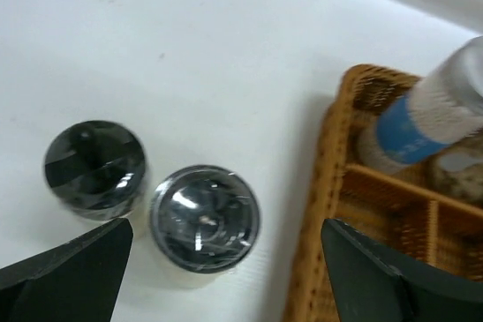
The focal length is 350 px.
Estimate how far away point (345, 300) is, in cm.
11.8
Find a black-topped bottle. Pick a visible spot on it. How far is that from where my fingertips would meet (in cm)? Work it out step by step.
Where the fingertips would meet: pixel (225, 226), depth ≈ 14.9 cm
Black-topped bottle: pixel (96, 169), depth ≈ 20.9 cm
Forward = object depth - fingertip depth = 20.9 - 14.9 = 6.0 cm
Right of the fingertips ≈ -8.0 cm
Down from the fingertips ≈ -2.8 cm
Straight-line distance = sqrt(forward^2 + right^2 + down^2) = sqrt(6.0^2 + (-8.0)^2 + (-2.8)^2) = 10.4 cm
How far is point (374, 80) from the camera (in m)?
0.350
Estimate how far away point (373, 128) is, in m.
0.342
